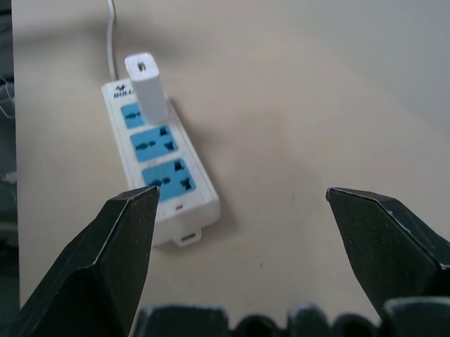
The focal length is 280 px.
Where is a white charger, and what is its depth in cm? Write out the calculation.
Pixel: (141, 66)
Opposite edges: (137, 54), (159, 122)
Span in the image = √((159 − 137)² + (122 − 54)²) = 71 px
Actual span ≈ 5.6 cm
Depth = focal length × actual span / span in the image = 280 × 5.6 / 71 = 22.1 cm
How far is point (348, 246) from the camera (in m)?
0.090
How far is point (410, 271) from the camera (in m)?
0.063
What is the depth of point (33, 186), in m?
0.234
